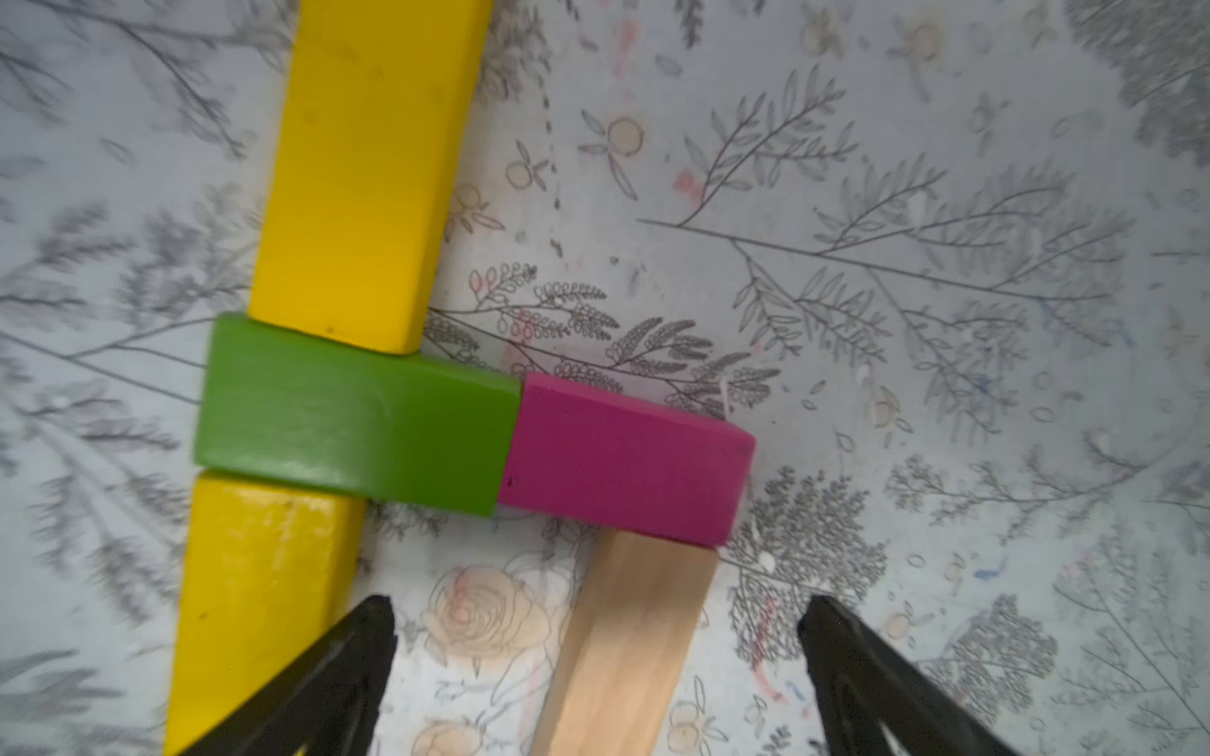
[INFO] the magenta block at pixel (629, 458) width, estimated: 0.03 m
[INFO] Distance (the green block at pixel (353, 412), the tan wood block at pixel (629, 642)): 0.09 m
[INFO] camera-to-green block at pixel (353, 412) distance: 0.09 m
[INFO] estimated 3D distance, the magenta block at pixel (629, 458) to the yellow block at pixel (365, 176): 0.08 m
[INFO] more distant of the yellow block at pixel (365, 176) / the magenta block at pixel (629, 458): the magenta block
